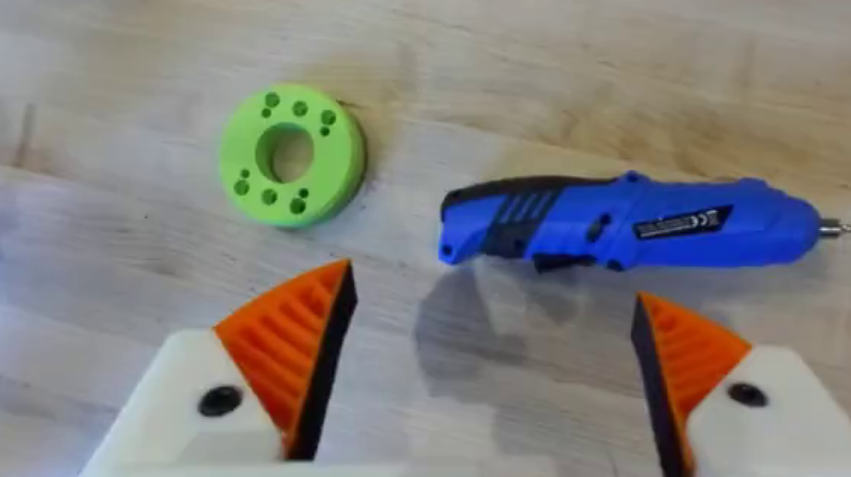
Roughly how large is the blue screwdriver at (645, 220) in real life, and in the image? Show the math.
Actual size: about 19.4 cm
Opposite edges: (444, 226), (820, 216)
Apparent size = sqrt((820 - 444)^2 + (226 - 216)^2) = 376 px
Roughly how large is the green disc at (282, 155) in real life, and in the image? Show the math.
Actual size: about 9.0 cm
Opposite edges: (220, 155), (362, 155)
Apparent size = 362 - 220 = 142 px
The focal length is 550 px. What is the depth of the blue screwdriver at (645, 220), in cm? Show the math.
Distance = focal length * actual size / apparent size = 550 * 19.4 / 376 = 28.4 cm
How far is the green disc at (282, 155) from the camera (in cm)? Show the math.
Distance = focal length * actual size / apparent size = 550 * 9.0 / 142 = 34.9 cm
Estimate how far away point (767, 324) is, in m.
0.318
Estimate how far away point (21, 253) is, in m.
0.376
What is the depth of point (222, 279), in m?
0.358
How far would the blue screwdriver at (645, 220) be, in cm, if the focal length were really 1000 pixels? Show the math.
Distance = focal length * actual size / apparent size = 1000 * 19.4 / 376 = 51.6 cm
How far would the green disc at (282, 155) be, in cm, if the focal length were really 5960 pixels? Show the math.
Distance = focal length * actual size / apparent size = 5960 * 9.0 / 142 = 377.7 cm
